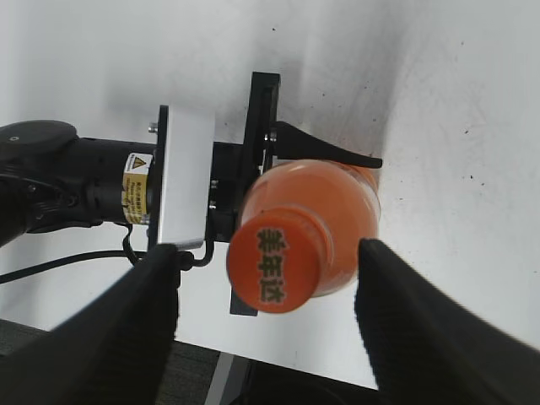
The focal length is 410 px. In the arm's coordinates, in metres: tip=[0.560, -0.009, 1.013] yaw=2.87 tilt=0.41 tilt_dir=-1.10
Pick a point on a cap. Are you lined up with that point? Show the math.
Cap: pixel (272, 261)
Where the gripper would land: (268, 273)
Gap right in the image: about 0.001 m
Gap up in the image: about 0.003 m
Image right, in the arm's axes = (cos(yaw), sin(yaw)) = (cos(2.87), sin(2.87)) = (-0.963, 0.268)
Image up, in the arm's axes = (-sin(yaw), cos(yaw)) = (-0.268, -0.963)
Move = gap right * image right + gap up * image up = 0.001 * (-0.963, 0.268) + 0.003 * (-0.268, -0.963) = (-0.002, -0.003) m
New position = tip + move = (0.560, -0.009) + (-0.002, -0.003) = (0.558, -0.012) m
Length of the move = sqrt((-0.002)^2 + (-0.003)^2) = 0.004 m
Lined up (within 0.02 m)? 0.004 < 0.02, so yes
